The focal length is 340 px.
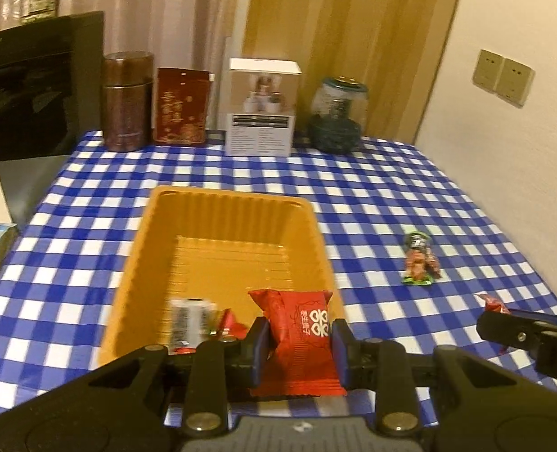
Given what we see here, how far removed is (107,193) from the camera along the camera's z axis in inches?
20.03

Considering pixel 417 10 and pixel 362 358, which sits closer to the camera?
pixel 362 358

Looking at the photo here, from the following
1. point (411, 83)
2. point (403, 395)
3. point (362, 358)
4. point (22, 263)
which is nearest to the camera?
point (403, 395)

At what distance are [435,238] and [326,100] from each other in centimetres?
36.7

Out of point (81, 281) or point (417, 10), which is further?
point (417, 10)

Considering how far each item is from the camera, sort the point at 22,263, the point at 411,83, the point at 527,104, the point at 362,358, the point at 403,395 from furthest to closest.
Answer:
the point at 411,83 → the point at 527,104 → the point at 22,263 → the point at 362,358 → the point at 403,395

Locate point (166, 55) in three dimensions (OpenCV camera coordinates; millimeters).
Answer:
(-535, -805, 1375)

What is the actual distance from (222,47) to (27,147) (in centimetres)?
98.5

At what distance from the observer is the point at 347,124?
27.43 inches

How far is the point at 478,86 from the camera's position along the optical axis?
630mm

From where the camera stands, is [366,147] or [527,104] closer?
[527,104]

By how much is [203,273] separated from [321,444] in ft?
1.218

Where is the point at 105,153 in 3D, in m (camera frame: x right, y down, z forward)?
(-0.358, -0.152, 0.616)

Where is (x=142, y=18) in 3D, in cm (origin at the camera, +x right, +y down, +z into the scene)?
(-64.0, -96.1, 124.3)

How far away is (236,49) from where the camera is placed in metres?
0.734

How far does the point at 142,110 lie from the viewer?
61.4cm

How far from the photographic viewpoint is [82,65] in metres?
0.707

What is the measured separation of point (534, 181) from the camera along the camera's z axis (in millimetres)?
503

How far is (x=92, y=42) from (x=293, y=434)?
1.055 m

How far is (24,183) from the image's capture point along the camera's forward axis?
31.07 inches

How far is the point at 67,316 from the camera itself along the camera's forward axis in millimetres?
313

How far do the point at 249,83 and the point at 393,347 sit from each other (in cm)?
59.2

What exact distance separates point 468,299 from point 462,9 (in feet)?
2.383
